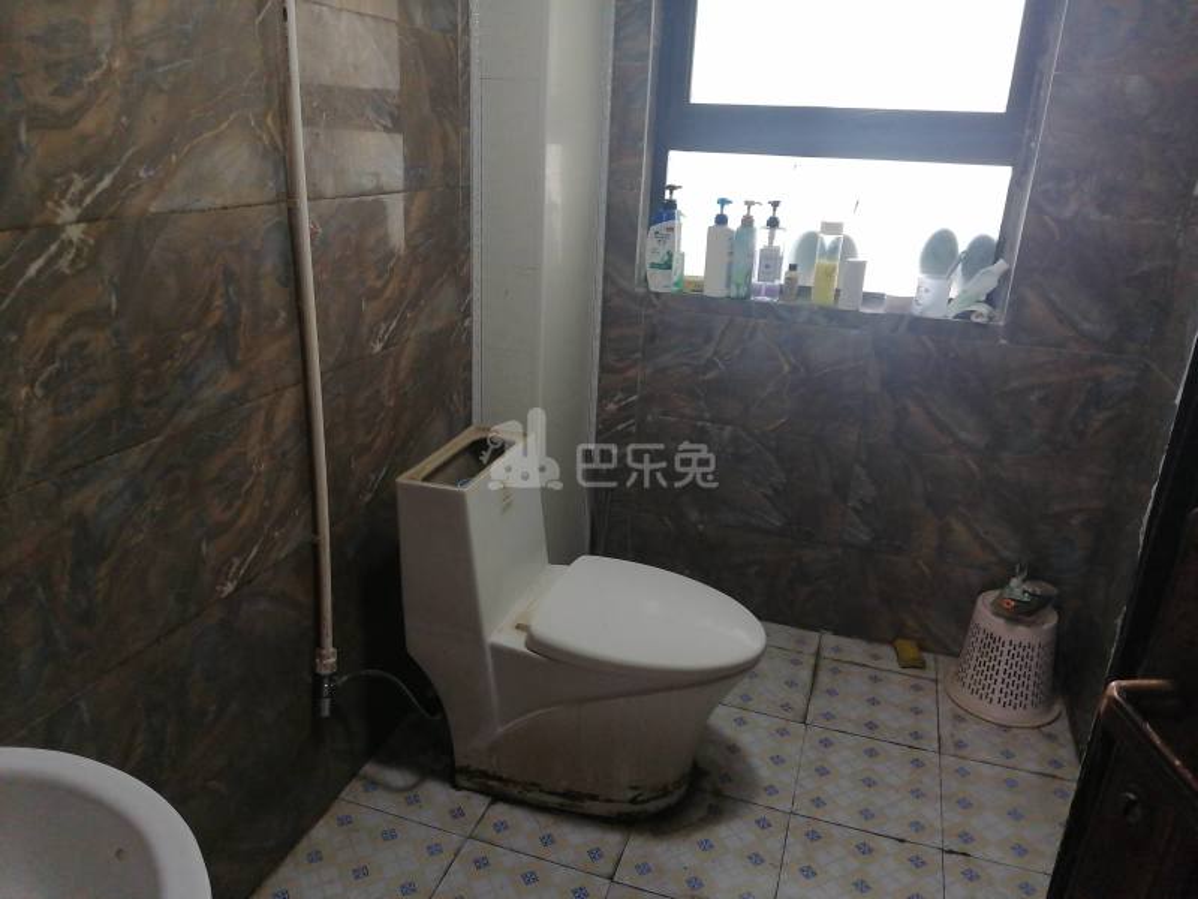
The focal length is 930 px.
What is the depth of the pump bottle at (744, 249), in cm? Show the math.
Opposite edges: (748, 200), (739, 298)
Real span ≈ 25.1 cm
Span in the image = √((748 − 739)² + (298 − 200)²) = 98 px
Distance = focal length × real span / span in the image = 930 × 25.1 / 98 = 238.2 cm
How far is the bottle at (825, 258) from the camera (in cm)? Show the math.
Opposite edges: (833, 221), (822, 305)
Real span ≈ 21.2 cm
Span in the image = √((833 − 822)² + (305 − 221)²) = 85 px
Distance = focal length × real span / span in the image = 930 × 21.2 / 85 = 232.0 cm
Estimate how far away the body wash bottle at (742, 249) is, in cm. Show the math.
Opposite edges: (748, 200), (739, 298)
Real span ≈ 25.1 cm
Span in the image = √((748 − 739)² + (298 − 200)²) = 98 px
Distance = focal length × real span / span in the image = 930 × 25.1 / 98 = 238.2 cm
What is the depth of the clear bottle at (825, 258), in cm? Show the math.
Opposite edges: (833, 221), (821, 305)
Real span ≈ 21.3 cm
Span in the image = √((833 − 821)² + (305 − 221)²) = 85 px
Distance = focal length × real span / span in the image = 930 × 21.3 / 85 = 233.0 cm
